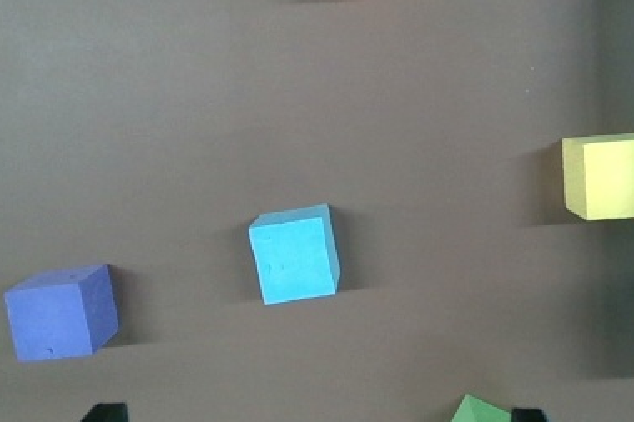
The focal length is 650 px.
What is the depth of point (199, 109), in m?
0.542
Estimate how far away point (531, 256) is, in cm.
55.7
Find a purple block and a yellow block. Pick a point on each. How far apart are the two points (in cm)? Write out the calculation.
Purple block: at (60, 311), depth ≈ 50.8 cm
Yellow block: at (614, 172), depth ≈ 48.4 cm
Difference in the image plane ≈ 44.2 cm
Depth difference = 50.8 - 48.4 = 2.4 cm
Total distance = √(difference in the image plane² + depth difference²) = √(44.2² + 2.4²) = 44.3 cm
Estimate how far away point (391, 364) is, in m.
0.573
